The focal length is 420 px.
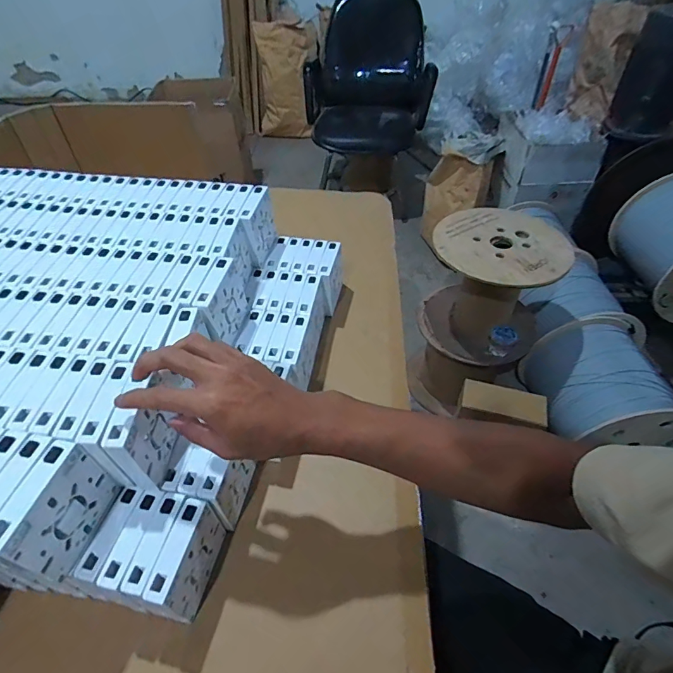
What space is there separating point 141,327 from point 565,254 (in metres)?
1.017

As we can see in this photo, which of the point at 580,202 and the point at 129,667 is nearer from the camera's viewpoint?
the point at 129,667

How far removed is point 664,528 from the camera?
273 millimetres

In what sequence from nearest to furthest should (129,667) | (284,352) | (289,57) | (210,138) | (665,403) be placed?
(129,667)
(284,352)
(665,403)
(210,138)
(289,57)

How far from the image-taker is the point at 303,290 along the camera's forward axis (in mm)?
602

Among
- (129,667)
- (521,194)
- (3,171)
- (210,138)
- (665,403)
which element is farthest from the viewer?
(210,138)

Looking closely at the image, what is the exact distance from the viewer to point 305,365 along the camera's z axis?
564 mm

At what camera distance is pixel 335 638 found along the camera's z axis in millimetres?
397

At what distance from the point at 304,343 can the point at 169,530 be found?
26.0 centimetres

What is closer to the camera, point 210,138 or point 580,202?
point 580,202

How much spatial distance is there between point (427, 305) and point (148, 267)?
0.952 meters

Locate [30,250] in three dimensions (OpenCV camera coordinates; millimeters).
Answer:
(-385, -109, 530)

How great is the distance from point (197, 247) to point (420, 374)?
1.098 m

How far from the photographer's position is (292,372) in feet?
1.702

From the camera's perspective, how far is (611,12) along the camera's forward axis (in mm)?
1509

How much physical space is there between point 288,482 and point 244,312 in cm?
22.2

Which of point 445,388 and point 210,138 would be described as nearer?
point 445,388

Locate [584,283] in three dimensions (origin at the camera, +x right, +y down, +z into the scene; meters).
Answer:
(0.774, -0.165, 1.317)

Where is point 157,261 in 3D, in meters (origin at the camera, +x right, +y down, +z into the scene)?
(-0.217, -0.091, 0.511)

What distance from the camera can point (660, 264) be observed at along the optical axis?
156.9cm

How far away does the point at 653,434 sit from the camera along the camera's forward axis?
3.629 ft

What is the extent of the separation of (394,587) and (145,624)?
240 millimetres

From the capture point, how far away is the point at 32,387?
386 mm
